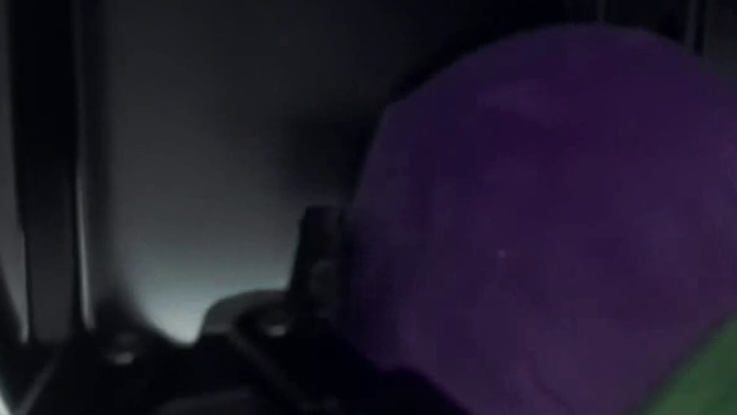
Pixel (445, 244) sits 13.4 centimeters from the camera.
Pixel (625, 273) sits 13.0 centimeters from the camera.
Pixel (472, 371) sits 13.2 centimeters from the camera.
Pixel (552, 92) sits 13.6 centimeters from the camera.
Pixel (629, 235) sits 13.0 centimeters from the camera.
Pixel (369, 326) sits 13.8 centimeters from the camera.
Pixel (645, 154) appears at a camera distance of 13.2 centimeters.
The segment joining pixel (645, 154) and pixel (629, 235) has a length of 1.2 centimeters.
